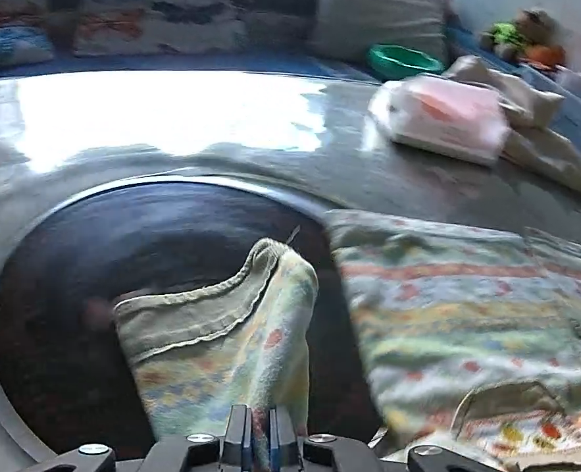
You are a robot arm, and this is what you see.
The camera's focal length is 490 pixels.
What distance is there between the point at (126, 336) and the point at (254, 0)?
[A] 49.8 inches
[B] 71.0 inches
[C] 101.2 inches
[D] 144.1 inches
[B]
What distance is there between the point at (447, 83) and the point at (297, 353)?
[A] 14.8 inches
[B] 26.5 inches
[A]
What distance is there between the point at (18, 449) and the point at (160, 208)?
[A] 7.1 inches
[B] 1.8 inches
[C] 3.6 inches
[A]
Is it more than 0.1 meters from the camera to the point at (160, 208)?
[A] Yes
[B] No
[A]
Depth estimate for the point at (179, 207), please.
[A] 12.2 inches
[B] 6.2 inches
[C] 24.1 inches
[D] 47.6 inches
[A]
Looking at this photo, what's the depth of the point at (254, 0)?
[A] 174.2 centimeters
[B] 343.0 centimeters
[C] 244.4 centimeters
[A]
